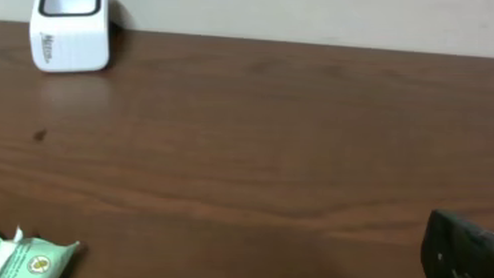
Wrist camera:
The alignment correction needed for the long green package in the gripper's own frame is 9.9 cm left and 12.1 cm down.
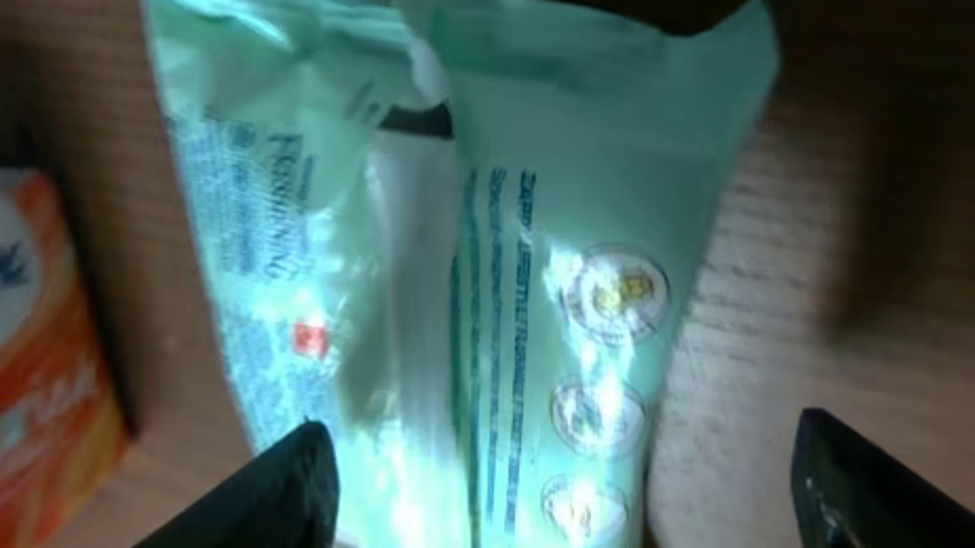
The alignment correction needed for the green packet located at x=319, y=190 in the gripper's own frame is 2.8 cm left and 4.0 cm up.
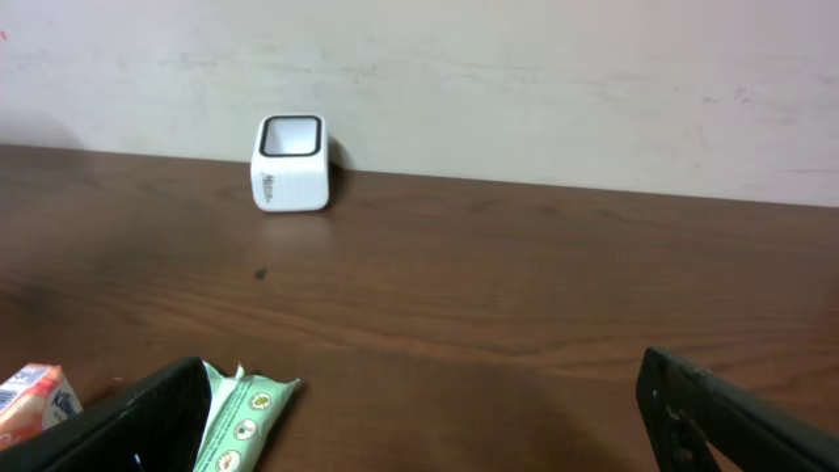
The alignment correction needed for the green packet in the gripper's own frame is 10.1 cm left and 12.5 cm down.
